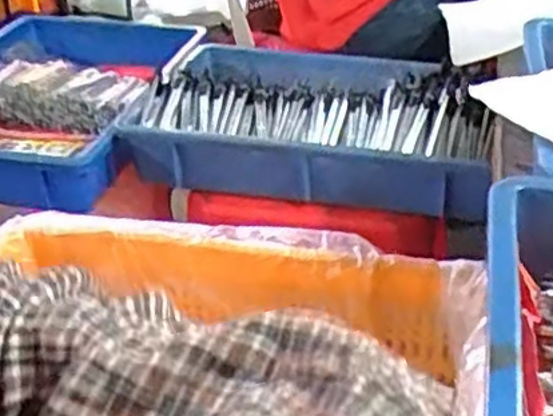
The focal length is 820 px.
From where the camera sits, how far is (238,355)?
24.8 cm

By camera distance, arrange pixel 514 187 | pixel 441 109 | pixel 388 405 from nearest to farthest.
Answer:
pixel 388 405, pixel 514 187, pixel 441 109

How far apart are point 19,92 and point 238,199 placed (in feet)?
1.157

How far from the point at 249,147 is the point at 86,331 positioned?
24.46 inches

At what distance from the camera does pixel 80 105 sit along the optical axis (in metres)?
1.074

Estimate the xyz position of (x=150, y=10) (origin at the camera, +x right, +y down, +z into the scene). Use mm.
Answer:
(-414, -653, 2788)

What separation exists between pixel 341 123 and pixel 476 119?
0.495ft

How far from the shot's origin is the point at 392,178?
86.2cm

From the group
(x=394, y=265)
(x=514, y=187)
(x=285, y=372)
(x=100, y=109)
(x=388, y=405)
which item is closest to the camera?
(x=388, y=405)

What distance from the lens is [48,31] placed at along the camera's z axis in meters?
1.267

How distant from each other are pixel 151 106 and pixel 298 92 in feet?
0.544

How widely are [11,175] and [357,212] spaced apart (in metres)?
0.379

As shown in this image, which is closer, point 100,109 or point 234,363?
point 234,363

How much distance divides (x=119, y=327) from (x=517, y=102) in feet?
1.112

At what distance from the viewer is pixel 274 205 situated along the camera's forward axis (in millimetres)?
914

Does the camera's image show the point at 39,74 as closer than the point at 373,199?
No

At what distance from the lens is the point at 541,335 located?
41.7 cm

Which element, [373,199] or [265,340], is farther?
[373,199]

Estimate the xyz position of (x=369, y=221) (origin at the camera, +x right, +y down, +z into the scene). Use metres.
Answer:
(0.103, 0.015, 0.901)

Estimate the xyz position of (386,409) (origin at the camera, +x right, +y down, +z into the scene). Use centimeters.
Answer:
(2.9, 5.3, 21.2)

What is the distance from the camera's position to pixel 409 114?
87.8 centimetres

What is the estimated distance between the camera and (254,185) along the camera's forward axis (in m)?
0.904

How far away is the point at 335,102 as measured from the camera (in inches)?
35.84
